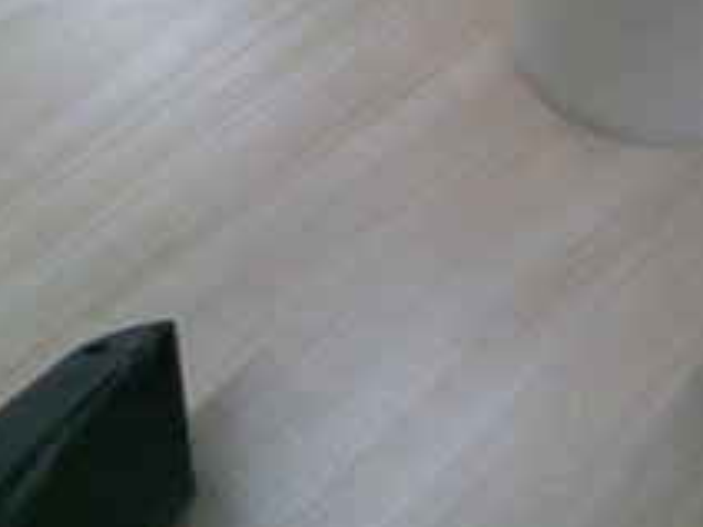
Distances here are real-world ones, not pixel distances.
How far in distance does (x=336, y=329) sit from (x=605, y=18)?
0.063 metres

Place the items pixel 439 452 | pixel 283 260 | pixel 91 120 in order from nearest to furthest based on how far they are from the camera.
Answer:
pixel 439 452 → pixel 283 260 → pixel 91 120

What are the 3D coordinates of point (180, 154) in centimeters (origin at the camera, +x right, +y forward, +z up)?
(-3.0, 13.3, 1.9)

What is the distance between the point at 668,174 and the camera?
0.121 meters

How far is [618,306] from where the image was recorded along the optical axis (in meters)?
0.108

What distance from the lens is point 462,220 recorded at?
0.394 ft

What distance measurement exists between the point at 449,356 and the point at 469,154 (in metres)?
0.040

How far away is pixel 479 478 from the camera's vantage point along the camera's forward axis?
0.314ft

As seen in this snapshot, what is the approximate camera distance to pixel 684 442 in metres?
0.095

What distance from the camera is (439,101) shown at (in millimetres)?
135

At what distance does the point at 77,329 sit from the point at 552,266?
76 mm

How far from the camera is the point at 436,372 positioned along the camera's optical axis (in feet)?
0.346

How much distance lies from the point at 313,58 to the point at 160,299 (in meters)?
0.058

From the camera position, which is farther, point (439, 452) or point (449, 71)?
point (449, 71)

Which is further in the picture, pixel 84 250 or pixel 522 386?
pixel 84 250

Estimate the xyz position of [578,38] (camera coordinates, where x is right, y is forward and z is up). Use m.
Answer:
(0.037, 0.117, 0.037)

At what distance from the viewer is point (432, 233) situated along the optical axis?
0.119m

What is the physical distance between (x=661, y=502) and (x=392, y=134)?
0.077m

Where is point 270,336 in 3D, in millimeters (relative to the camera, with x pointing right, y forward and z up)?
(-12, 112, -11)

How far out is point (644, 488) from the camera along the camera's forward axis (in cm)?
9.2

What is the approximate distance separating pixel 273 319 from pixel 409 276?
22 millimetres

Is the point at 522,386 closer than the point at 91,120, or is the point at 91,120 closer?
the point at 522,386

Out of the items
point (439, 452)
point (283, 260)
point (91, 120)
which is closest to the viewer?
point (439, 452)
